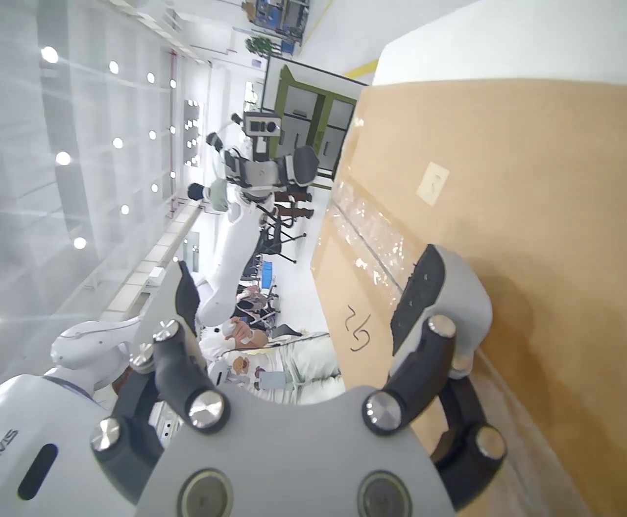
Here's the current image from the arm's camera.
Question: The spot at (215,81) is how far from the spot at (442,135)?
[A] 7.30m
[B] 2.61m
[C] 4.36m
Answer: [A] 7.30m

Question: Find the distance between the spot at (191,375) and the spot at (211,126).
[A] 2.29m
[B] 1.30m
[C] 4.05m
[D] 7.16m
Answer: [D] 7.16m

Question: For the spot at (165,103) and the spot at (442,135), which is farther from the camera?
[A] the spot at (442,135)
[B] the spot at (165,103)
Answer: [B] the spot at (165,103)

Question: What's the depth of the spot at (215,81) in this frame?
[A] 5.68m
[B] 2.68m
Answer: [A] 5.68m

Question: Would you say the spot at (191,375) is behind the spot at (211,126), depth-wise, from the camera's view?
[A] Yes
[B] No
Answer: [B] No

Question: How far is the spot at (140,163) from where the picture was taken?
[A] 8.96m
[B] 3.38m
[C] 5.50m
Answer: [C] 5.50m

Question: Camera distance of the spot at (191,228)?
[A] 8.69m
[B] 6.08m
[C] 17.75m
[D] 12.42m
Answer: [B] 6.08m

